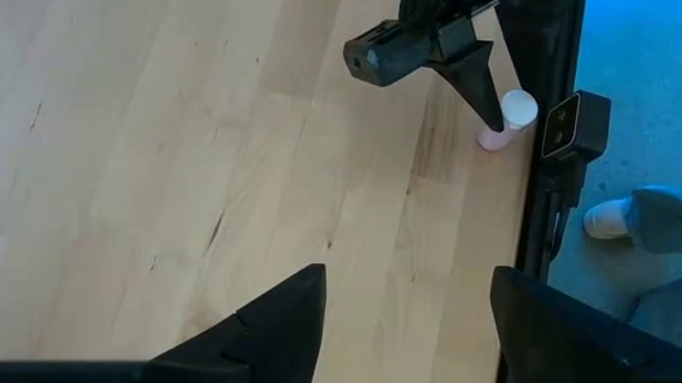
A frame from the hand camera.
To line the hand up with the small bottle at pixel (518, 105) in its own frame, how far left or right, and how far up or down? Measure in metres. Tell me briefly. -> Move 0.090 metres to the right and 0.032 metres up.
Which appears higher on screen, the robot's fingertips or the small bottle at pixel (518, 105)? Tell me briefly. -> In the image, the small bottle at pixel (518, 105) appears higher than the robot's fingertips.
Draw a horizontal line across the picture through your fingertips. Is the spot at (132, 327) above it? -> No.
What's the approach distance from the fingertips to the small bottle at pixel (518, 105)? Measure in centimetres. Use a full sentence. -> The approach-axis offset between the TCP and the small bottle at pixel (518, 105) is 19.7 centimetres.
